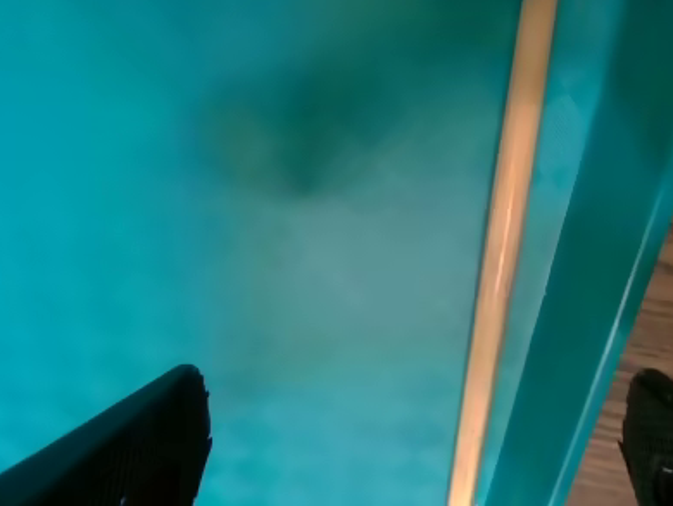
How far does the hand need to go straight ahead to be even with the teal tray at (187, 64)?
3.5 centimetres

Should the TCP slide left or right to align with the teal tray?
Left

